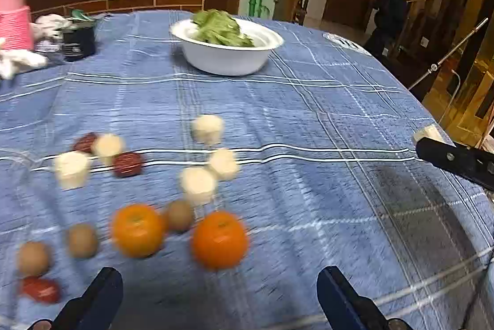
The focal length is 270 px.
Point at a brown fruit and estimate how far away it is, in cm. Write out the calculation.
Position in the image: (179, 214)
Endpoints: (176, 200), (183, 232)
Size in the image = √((183 - 176)² + (232 - 200)²) = 33 px
Real size ≈ 2.1 cm
Distance from the camera = focal length × real size / size in the image = 270 × 2.1 / 33 = 17.2 cm
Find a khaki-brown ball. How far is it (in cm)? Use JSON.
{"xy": [33, 254], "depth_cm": 13.9}
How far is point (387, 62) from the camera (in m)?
2.196
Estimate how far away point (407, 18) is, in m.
2.044
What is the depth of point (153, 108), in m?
0.271
